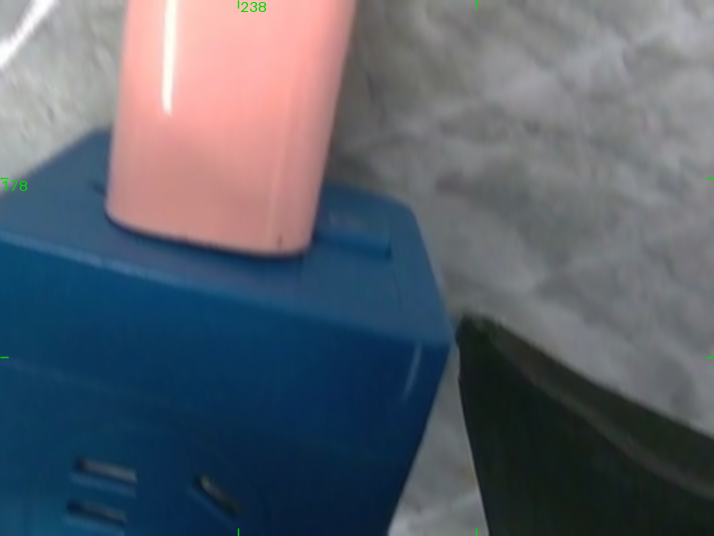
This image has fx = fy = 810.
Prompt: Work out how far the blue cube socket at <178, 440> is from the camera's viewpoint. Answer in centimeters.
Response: 9.2 centimetres

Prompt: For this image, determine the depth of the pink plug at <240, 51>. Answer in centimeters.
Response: 8.8 centimetres

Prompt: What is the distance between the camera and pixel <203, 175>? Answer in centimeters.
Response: 9.3 centimetres

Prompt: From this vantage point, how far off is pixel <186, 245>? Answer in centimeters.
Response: 9.6 centimetres

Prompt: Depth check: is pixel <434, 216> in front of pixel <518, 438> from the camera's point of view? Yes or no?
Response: No

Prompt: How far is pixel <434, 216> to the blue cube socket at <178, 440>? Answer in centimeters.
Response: 7.2 centimetres

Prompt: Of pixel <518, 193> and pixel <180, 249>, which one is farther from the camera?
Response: Pixel <518, 193>

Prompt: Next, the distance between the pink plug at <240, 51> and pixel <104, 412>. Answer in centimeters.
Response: 4.4 centimetres

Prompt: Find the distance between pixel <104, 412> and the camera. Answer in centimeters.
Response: 9.1 centimetres

